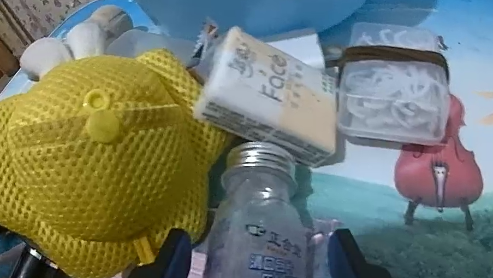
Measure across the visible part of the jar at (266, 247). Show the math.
Actual size ≈ 3.9 cm
Edges: (208, 239), (309, 254)
Size in the image = √((309 − 208)² + (254 − 239)²) = 102 px
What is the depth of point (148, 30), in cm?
30.3
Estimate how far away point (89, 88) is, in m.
0.115
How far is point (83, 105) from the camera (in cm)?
11.0
